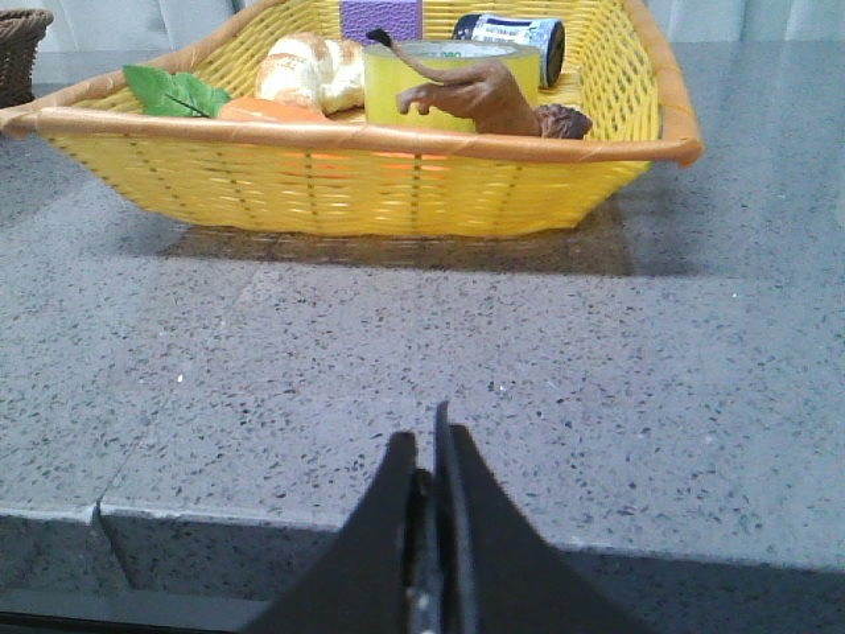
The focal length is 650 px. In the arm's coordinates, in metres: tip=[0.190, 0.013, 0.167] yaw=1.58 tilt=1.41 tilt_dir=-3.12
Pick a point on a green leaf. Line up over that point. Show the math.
Green leaf: at (172, 89)
Going straight down, the gripper lands: below the image
Gap right in the image ≈ -0.145 m
Gap up in the image ≈ 0.297 m
Image right, in the arm's axes = (cos(yaw), sin(yaw)) = (cos(1.58), sin(1.58)) = (-0.009, 1.000)
Image up, in the arm's axes = (-sin(yaw), cos(yaw)) = (-1.000, -0.009)
Move = gap right × image right + gap up × image up = -0.145 × (-0.009, 1.000) + 0.297 × (-1.000, -0.009) = (-0.296, -0.148) m
Target = tip + move = (0.190, 0.013) + (-0.296, -0.148) = (-0.106, -0.135) m
Length of the move = √((-0.296)² + (-0.148)²) = 0.331 m
Already lined up (within 0.02 m)? 0.331 ≥ 0.02, so no
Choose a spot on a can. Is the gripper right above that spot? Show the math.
Can: at (507, 32)
Going straight down, the gripper lands: below the image
Gap right in the image ≈ 0.060 m
Gap up in the image ≈ 0.433 m
Image right, in the arm's axes = (cos(yaw), sin(yaw)) = (cos(1.58), sin(1.58)) = (-0.009, 1.000)
Image up, in the arm's axes = (-sin(yaw), cos(yaw)) = (-1.000, -0.009)
Move = gap right × image right + gap up × image up = 0.060 × (-0.009, 1.000) + 0.433 × (-1.000, -0.009) = (-0.434, 0.056) m
Target = tip + move = (0.190, 0.013) + (-0.434, 0.056) = (-0.244, 0.069) m
Length of the move = √((-0.434)² + 0.056²) = 0.438 m
Lined up (within 0.02 m)? 0.438 ≥ 0.02, so no
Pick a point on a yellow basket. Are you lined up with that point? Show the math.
Yellow basket: at (355, 185)
Going straight down, the gripper lands: below the image
Gap right in the image ≈ -0.032 m
Gap up in the image ≈ 0.183 m
Image right, in the arm's axes = (cos(yaw), sin(yaw)) = (cos(1.58), sin(1.58)) = (-0.009, 1.000)
Image up, in the arm's axes = (-sin(yaw), cos(yaw)) = (-1.000, -0.009)
Move = gap right × image right + gap up × image up = -0.032 × (-0.009, 1.000) + 0.183 × (-1.000, -0.009) = (-0.183, -0.034) m
Target = tip + move = (0.190, 0.013) + (-0.183, -0.034) = (0.007, -0.021) m
Length of the move = √((-0.183)² + (-0.034)²) = 0.186 m
Lined up (within 0.02 m)? 0.186 ≥ 0.02, so no
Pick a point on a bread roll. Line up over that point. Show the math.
Bread roll: at (309, 73)
Going straight down, the gripper lands: below the image
Gap right in the image ≈ -0.080 m
Gap up in the image ≈ 0.375 m
Image right, in the arm's axes = (cos(yaw), sin(yaw)) = (cos(1.58), sin(1.58)) = (-0.009, 1.000)
Image up, in the arm's axes = (-sin(yaw), cos(yaw)) = (-1.000, -0.009)
Move = gap right × image right + gap up × image up = -0.080 × (-0.009, 1.000) + 0.375 × (-1.000, -0.009) = (-0.374, -0.083) m
Target = tip + move = (0.190, 0.013) + (-0.374, -0.083) = (-0.184, -0.070) m
Length of the move = √((-0.374)² + (-0.083)²) = 0.383 m
Already lined up (within 0.02 m)? 0.383 ≥ 0.02, so no
